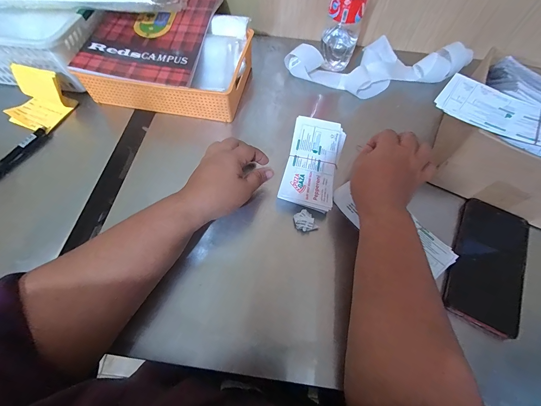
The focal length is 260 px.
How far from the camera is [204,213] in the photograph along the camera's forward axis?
0.30m

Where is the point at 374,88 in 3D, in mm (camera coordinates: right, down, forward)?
(186, -205, 472)

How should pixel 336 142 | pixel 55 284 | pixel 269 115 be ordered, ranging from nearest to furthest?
pixel 55 284 < pixel 336 142 < pixel 269 115

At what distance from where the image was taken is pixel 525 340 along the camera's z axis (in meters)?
0.47

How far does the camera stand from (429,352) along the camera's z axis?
8.90 inches

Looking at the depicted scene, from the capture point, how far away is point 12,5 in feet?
1.31

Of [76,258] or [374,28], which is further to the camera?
[374,28]

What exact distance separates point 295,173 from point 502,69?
0.29 meters

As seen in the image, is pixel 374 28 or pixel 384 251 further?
pixel 374 28

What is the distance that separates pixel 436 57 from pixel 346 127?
0.621 feet

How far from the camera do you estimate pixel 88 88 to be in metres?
0.42

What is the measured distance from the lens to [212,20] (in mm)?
447

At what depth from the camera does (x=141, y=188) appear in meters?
0.39

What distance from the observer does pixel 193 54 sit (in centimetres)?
41.3

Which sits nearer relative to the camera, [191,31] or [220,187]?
[220,187]

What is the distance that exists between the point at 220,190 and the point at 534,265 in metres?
0.60

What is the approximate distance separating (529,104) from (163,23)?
532 millimetres

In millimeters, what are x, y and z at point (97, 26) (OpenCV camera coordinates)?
(-288, -295, 438)

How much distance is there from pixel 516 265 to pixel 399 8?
1.512ft

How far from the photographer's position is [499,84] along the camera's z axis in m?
0.33

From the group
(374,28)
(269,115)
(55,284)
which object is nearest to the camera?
(55,284)

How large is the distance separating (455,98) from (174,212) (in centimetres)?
35.3

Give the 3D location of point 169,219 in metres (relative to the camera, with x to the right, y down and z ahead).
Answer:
(-0.108, 0.017, 0.282)
